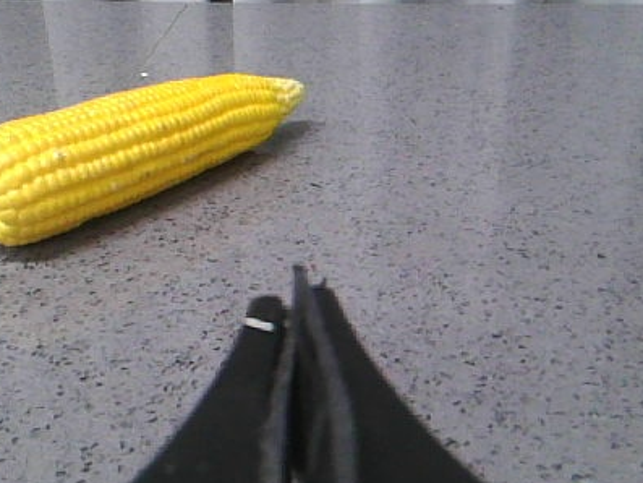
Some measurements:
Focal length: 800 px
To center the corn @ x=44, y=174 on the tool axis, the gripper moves 9.5 centimetres to the left and 5.0 centimetres down.
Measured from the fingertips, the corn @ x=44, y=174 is 21.1 centimetres away.
